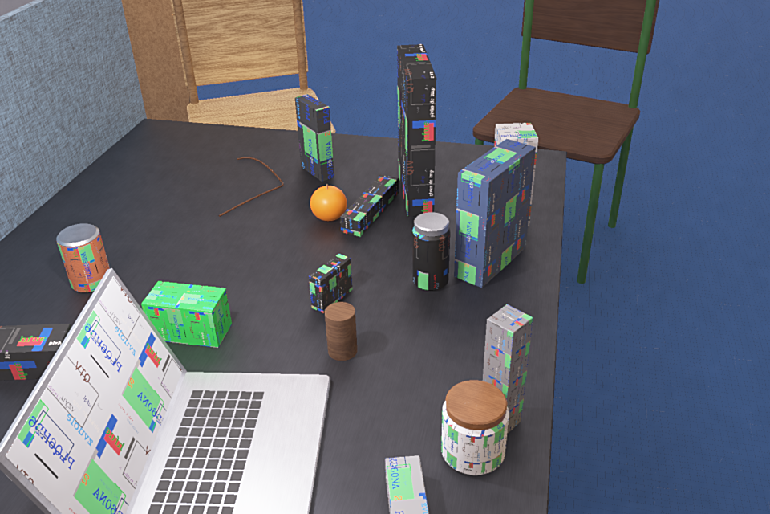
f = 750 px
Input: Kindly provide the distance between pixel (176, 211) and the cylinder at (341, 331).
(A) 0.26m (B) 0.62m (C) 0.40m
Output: B
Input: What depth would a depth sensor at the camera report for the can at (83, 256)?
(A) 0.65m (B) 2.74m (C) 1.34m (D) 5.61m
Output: C
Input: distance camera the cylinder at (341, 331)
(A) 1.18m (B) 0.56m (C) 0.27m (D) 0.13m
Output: A
